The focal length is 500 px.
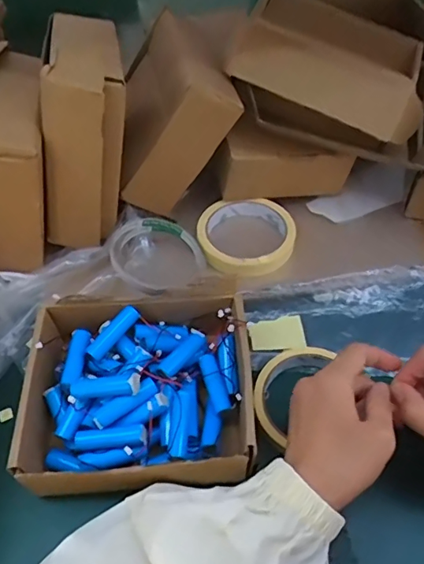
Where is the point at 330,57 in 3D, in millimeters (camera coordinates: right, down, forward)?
(111, -211, 473)

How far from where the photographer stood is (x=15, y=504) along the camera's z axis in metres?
0.38

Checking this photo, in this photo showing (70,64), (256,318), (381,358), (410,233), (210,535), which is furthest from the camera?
(410,233)

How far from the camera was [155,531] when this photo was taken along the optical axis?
0.29 metres

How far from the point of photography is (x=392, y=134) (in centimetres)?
49.1

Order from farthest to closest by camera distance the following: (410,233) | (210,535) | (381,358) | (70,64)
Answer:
(410,233) → (70,64) → (381,358) → (210,535)

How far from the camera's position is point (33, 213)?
0.42m

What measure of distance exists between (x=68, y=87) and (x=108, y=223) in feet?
0.43

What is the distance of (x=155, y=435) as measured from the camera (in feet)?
1.23

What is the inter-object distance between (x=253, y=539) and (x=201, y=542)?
0.03 metres

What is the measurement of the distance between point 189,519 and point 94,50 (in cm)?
35.4

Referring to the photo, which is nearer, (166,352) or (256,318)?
(166,352)

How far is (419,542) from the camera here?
0.38 meters

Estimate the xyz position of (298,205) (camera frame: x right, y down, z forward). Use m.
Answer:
(0.089, -0.079, 0.516)

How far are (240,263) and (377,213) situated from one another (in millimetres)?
155

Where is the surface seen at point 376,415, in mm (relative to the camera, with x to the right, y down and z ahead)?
(105, 85, 319)

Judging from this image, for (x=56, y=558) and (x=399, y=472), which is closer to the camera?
(x=56, y=558)

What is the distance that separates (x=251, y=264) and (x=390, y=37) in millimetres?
280

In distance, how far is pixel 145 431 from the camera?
360 mm

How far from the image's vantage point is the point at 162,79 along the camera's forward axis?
48.1cm

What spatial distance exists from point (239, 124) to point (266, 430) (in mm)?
280

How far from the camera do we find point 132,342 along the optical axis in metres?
0.41

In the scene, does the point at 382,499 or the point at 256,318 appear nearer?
the point at 382,499
